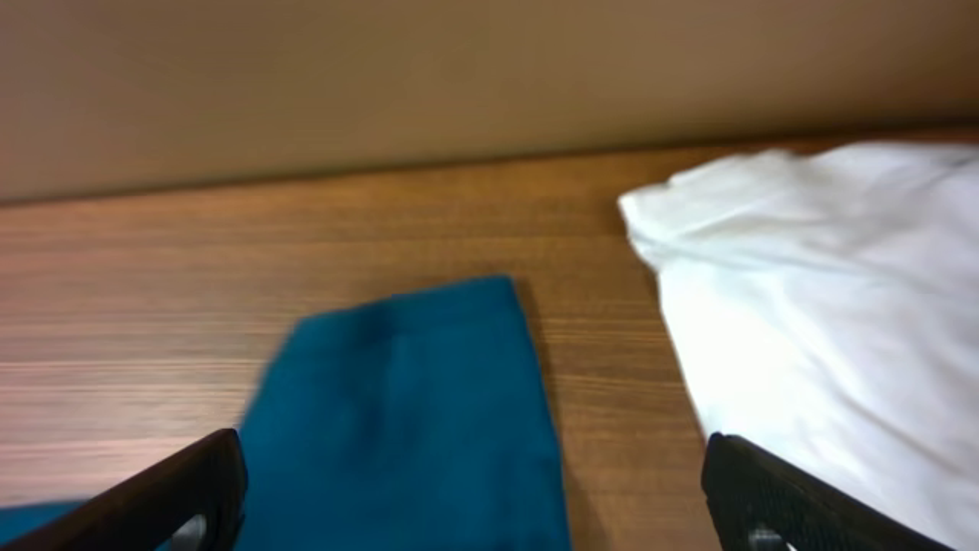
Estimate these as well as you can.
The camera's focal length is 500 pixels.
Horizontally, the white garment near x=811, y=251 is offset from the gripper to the right.
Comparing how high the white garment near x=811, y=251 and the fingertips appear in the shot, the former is higher.
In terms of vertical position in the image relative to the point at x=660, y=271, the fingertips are further down.
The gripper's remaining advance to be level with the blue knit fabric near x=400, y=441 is 106 mm.
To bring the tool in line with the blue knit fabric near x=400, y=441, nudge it left.
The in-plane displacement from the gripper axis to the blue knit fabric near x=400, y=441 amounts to 40 mm to the left and 96 mm down.
